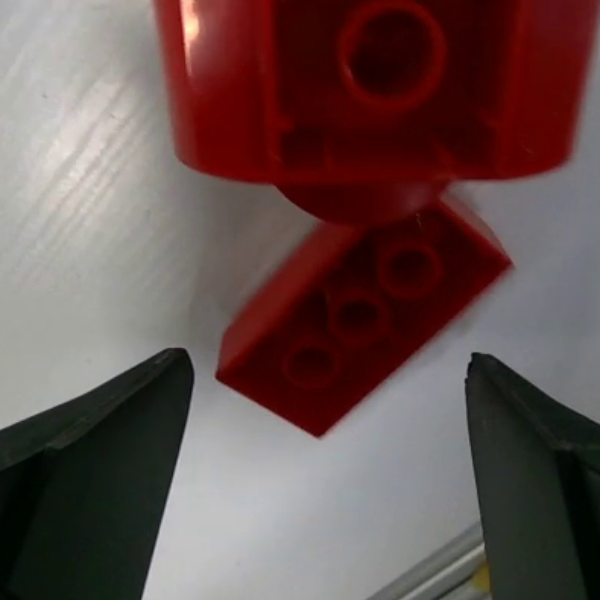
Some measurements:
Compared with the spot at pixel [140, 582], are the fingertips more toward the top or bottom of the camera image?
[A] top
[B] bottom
A
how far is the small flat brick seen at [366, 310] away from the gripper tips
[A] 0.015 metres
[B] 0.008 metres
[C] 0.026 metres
C
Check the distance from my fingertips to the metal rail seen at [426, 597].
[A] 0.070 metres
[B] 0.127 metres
B
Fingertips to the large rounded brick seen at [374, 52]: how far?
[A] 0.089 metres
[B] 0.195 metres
A
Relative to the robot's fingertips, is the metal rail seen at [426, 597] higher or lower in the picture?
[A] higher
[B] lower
B
